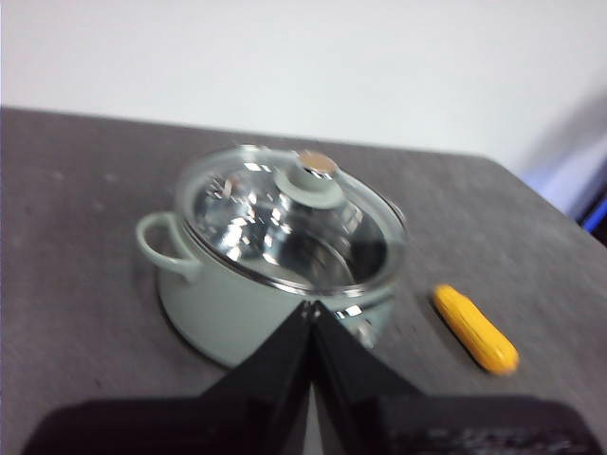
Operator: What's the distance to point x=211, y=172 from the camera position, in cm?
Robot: 45.9
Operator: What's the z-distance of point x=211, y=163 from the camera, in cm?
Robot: 46.0
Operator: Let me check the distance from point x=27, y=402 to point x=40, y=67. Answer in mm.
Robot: 546
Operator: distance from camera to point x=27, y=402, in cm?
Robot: 34.5
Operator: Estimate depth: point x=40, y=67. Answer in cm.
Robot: 67.3
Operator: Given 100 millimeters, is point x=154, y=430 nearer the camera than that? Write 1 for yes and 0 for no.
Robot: 1
